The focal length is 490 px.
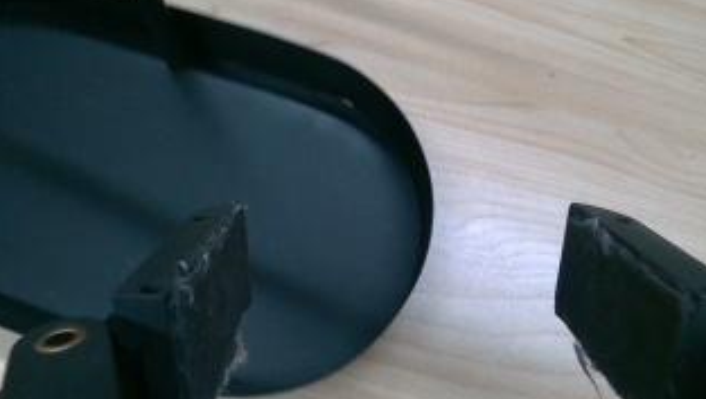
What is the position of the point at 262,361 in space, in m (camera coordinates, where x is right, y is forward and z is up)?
(-0.037, 0.201, -0.067)

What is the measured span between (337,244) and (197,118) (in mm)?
96

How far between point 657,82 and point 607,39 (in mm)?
36

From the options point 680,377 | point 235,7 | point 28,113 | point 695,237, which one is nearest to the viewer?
point 680,377

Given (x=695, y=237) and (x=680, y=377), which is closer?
(x=680, y=377)

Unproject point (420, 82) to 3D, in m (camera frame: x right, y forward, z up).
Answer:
(0.036, 0.259, 0.061)

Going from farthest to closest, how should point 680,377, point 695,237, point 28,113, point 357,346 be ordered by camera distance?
point 28,113, point 695,237, point 357,346, point 680,377

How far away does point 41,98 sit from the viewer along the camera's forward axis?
0.819 ft

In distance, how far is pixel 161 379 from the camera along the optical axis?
0.220 ft

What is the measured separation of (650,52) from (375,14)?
6.06 inches

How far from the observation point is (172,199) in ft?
0.750

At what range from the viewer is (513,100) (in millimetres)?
255

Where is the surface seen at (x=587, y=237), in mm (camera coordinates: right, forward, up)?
(41, 84, -7)

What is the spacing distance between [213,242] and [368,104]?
16.8cm

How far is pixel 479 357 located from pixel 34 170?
8.70 inches

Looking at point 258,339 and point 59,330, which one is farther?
point 258,339

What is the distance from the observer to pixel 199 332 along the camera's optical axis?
7.2cm

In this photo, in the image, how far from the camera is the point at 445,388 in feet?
0.650

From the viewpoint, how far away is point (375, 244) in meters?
0.220

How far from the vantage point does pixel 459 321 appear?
20.9 cm

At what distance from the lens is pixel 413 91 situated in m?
0.256

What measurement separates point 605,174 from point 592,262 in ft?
0.584

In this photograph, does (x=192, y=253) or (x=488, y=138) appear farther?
(x=488, y=138)
